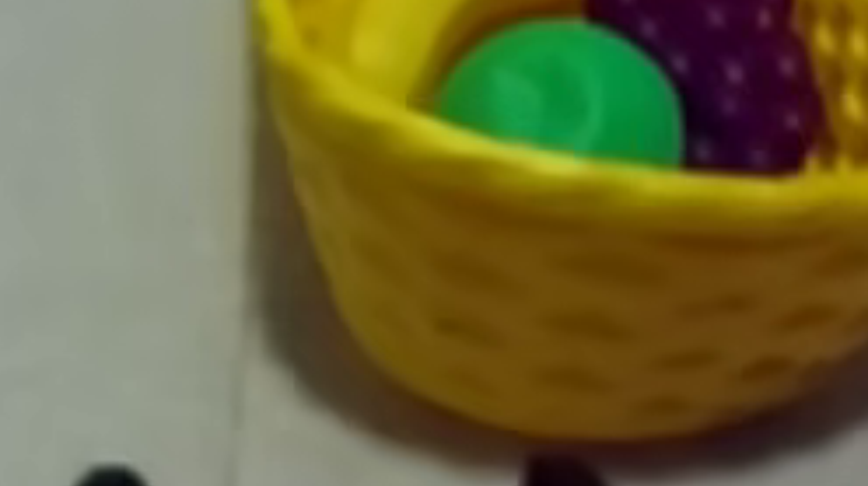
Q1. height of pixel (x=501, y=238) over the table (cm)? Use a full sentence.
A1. Measured up from the table, pixel (x=501, y=238) is at 8.2 cm.

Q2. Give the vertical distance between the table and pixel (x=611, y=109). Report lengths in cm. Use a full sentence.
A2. Pixel (x=611, y=109) is 5.5 cm above the table.

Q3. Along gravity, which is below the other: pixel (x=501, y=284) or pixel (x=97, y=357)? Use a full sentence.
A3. The one that's lower is pixel (x=97, y=357).

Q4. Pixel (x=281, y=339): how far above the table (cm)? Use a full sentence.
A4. Pixel (x=281, y=339) is 0.0 cm above the table.

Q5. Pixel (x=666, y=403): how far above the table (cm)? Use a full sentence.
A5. Pixel (x=666, y=403) is 2.6 cm above the table.

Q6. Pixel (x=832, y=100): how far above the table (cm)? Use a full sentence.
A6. Measured up from the table, pixel (x=832, y=100) is at 2.5 cm.

